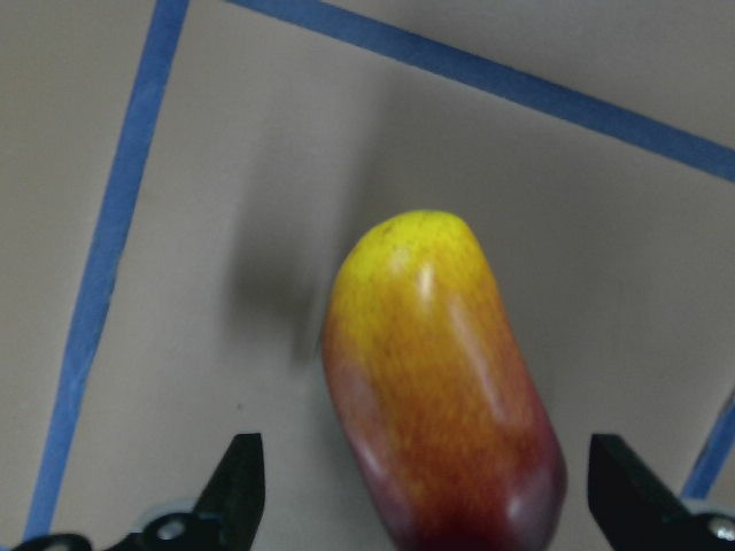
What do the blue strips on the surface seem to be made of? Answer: Adhesive tape
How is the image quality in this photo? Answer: The photo is somewhat soft and grainy, with dim lighting.
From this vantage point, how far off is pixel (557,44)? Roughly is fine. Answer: Approximately 18 cm
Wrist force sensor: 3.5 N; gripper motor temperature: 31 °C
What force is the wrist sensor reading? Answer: 3.5 N
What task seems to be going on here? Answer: The gripper seems to be moving in to pick up a mango or mango-like object.
